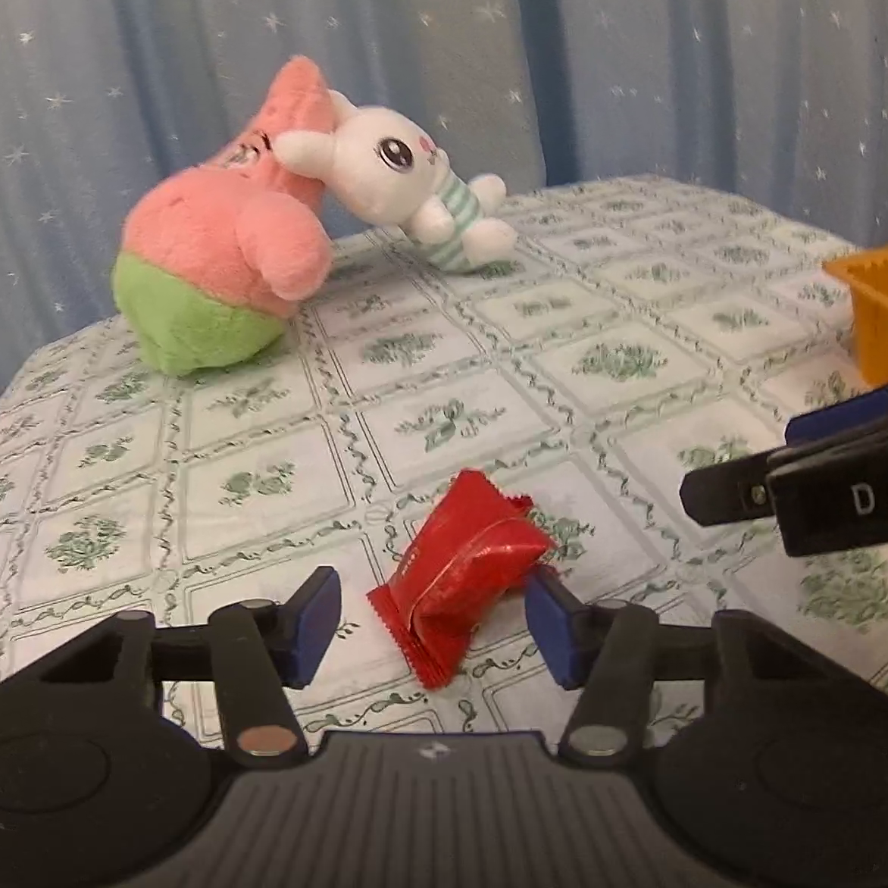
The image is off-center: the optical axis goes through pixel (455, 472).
1. Using the camera axes x right, y down, z forward, what are the x, y, z coordinates of the red snack packet in centimetres?
(1.0, 4.0, 17.5)
